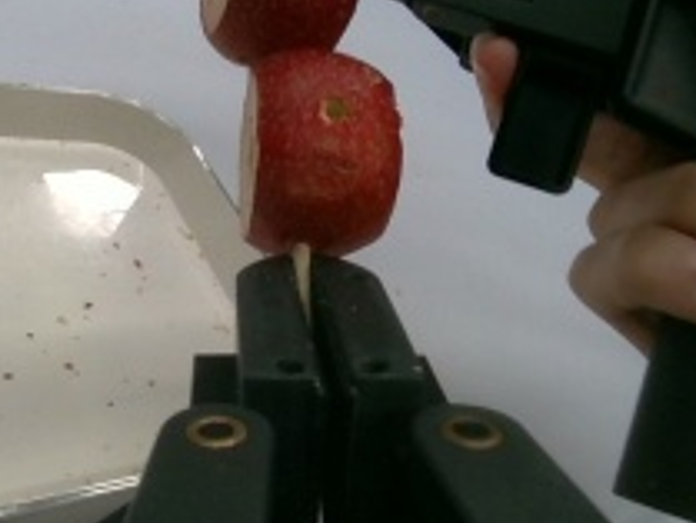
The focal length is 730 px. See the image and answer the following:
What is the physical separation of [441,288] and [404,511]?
0.234m

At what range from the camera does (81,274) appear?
0.670ft

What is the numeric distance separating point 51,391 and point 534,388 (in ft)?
0.609

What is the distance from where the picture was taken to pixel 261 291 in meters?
0.094

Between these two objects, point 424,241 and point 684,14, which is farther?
point 424,241

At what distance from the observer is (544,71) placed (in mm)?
163

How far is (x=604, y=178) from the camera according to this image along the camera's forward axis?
17.1 cm

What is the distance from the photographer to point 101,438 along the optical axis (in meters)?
0.169

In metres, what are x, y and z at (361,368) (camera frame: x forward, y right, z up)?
(0.079, 0.001, -0.011)

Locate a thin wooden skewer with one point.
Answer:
(298,274)

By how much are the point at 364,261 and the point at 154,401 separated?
0.129 meters

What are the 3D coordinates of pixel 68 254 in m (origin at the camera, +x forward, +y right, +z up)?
(0.207, -0.084, 0.002)

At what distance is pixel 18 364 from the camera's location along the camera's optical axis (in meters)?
0.171

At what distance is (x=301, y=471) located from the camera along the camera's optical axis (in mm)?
77

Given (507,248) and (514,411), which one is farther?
(507,248)

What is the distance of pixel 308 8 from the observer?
101 mm

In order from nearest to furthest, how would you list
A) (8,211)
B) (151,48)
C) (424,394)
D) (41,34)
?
(424,394) → (8,211) → (41,34) → (151,48)

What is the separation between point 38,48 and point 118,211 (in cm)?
10.6
